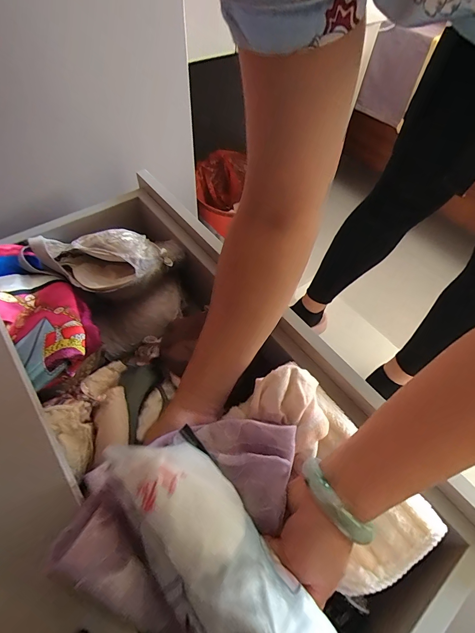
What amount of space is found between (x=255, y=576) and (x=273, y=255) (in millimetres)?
263

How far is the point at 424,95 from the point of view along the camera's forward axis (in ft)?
1.593

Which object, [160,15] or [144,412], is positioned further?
[160,15]

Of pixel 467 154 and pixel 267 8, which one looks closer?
pixel 267 8

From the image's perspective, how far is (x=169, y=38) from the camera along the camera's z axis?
0.518m

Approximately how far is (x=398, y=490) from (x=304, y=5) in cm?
32.9

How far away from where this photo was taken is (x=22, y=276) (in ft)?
1.441

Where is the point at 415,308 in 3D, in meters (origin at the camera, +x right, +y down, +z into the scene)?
(0.603, -0.027, 1.103)

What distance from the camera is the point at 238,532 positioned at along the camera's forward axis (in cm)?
22.8

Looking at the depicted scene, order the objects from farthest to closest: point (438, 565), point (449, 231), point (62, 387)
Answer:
1. point (449, 231)
2. point (62, 387)
3. point (438, 565)

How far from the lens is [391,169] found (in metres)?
0.609

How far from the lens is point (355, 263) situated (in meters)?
0.759

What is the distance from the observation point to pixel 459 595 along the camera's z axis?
0.276 metres

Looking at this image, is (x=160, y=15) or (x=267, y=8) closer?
(x=267, y=8)

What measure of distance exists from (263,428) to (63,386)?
0.254 metres

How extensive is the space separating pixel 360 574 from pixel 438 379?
18.4 centimetres

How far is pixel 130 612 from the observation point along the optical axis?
0.215 m

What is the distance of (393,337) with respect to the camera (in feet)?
3.663

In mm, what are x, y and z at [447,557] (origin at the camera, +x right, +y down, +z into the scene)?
(192, 221, 298)

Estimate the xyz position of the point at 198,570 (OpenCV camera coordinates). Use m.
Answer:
(-0.024, 0.160, 0.205)

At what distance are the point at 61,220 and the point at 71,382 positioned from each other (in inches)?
10.43

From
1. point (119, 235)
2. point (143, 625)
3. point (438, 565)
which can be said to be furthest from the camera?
point (119, 235)

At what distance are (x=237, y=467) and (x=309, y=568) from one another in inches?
3.66
